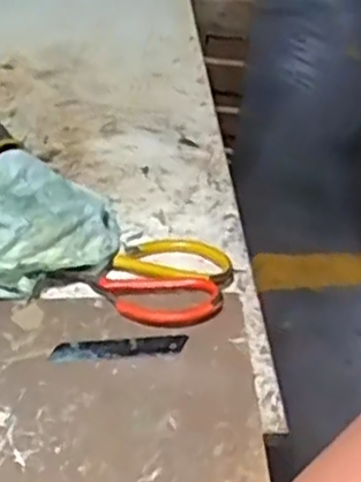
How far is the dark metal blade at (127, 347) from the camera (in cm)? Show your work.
Edges: (51, 352), (185, 343)
Actual size ≈ 9.8 cm
Apparent size = √((185 - 51)² + (352 - 343)²) = 134 px
Focal length ≈ 750 px
Depth = focal length · actual size / apparent size = 750 · 9.8 / 134 = 54.9 cm
